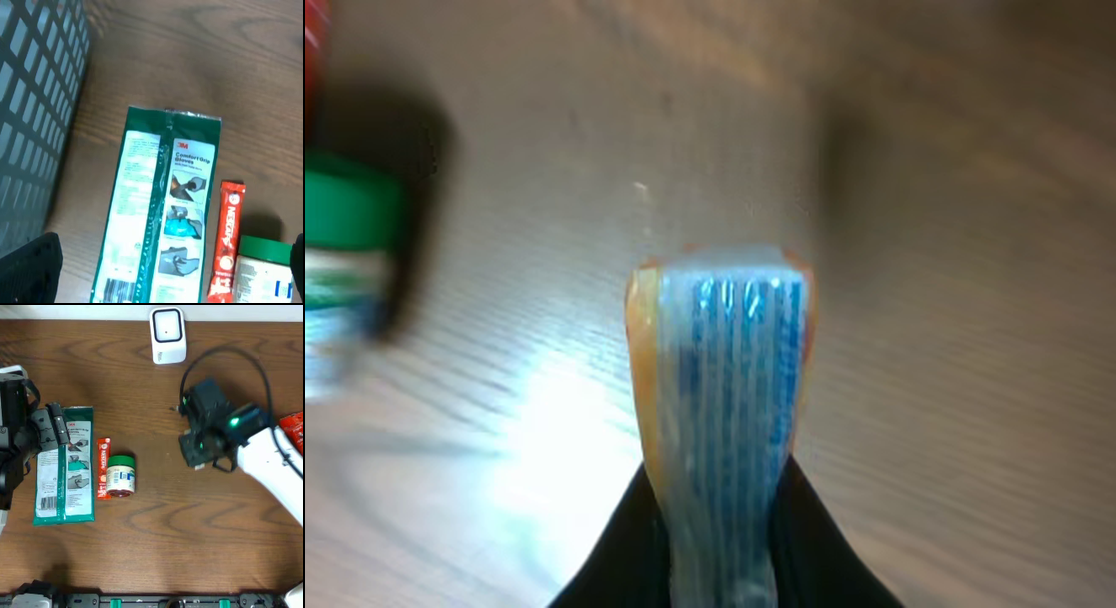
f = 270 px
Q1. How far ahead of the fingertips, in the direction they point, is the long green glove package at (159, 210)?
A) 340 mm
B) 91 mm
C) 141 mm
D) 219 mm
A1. D

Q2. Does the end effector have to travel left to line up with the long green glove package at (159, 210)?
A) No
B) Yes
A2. B

